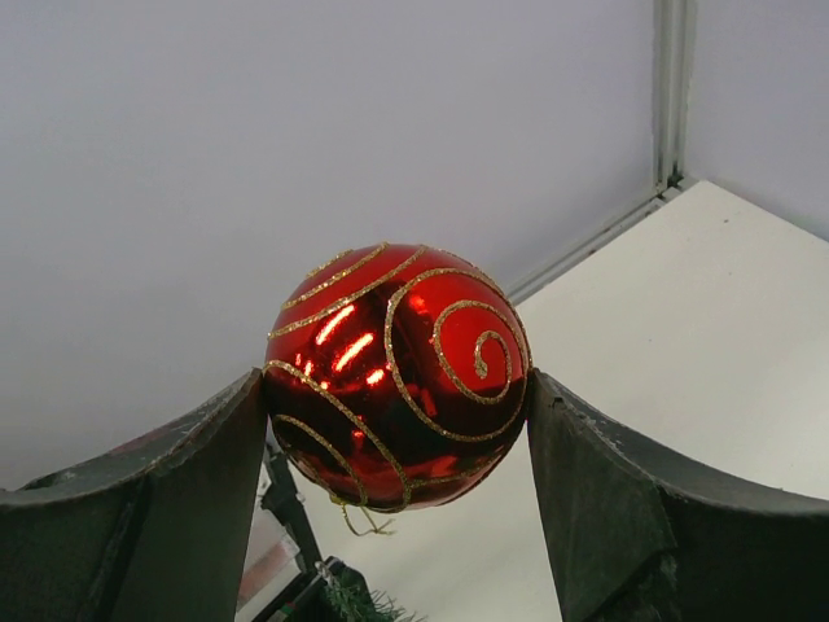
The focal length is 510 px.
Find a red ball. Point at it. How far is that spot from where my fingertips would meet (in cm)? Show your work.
Where the fingertips would meet: pixel (401, 384), depth ≈ 14.9 cm
Red ball: pixel (398, 363), depth ≈ 11.7 cm
Forward = object depth - fingertip depth = 11.7 - 14.9 = -3.2 cm
Right of the fingertips ≈ 0.0 cm
Down from the fingertips ≈ -0.9 cm
Distance = √(forward² + right² + down²) = √((-3.2)² + 0.0² + (-0.9)²) = 3.3 cm
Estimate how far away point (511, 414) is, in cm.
13.0
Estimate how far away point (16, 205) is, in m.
0.417
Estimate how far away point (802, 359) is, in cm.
52.9
